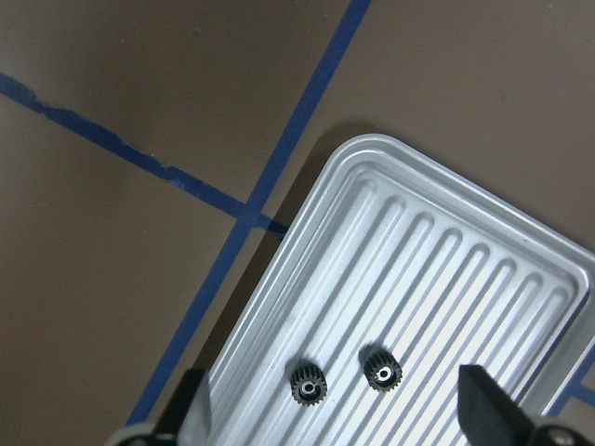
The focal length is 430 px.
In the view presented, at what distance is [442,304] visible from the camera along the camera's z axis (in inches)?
10.42

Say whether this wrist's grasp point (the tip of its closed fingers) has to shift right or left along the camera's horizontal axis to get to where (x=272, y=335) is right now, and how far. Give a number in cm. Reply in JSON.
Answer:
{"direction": "left", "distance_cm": 2.8}

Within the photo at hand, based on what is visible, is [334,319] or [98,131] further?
[334,319]

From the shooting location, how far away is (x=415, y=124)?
0.805 feet

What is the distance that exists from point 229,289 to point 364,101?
0.133m

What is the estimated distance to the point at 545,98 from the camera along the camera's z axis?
247 millimetres

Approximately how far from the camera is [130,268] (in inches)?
9.83

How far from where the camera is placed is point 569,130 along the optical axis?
0.251 m

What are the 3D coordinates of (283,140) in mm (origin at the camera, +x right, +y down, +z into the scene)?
(-9, -46, 242)

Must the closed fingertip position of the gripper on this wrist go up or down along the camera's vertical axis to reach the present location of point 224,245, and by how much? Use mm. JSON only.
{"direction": "up", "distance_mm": 44}

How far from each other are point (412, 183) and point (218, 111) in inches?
4.58

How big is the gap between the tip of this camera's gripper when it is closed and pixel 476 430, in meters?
0.051

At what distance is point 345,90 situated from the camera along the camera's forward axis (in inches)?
9.43

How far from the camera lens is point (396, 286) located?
10.27 inches

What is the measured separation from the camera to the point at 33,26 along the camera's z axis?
0.224 m

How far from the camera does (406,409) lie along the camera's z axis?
276 mm

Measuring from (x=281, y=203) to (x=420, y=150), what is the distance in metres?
0.086

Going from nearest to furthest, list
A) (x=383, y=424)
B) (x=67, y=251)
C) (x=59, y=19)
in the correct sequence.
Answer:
(x=59, y=19) → (x=67, y=251) → (x=383, y=424)

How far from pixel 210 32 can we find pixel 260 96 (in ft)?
0.138

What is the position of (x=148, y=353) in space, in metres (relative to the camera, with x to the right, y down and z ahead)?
(-0.091, 0.078, 0.259)

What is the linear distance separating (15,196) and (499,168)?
0.904 feet

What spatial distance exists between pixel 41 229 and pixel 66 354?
0.251 ft

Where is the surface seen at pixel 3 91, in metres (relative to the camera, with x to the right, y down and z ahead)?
(-0.158, -0.070, 0.229)

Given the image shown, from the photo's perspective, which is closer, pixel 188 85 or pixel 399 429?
pixel 188 85

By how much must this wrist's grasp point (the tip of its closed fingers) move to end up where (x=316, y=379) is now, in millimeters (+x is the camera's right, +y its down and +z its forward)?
(-2, 35, 95)

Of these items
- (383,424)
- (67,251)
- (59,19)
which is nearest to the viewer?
(59,19)
